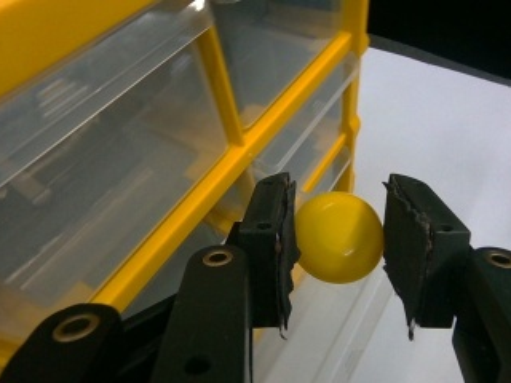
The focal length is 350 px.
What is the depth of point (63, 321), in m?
0.057
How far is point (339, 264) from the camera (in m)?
0.086
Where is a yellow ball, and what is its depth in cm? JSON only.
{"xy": [339, 238], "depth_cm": 8.8}
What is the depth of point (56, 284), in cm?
11.9
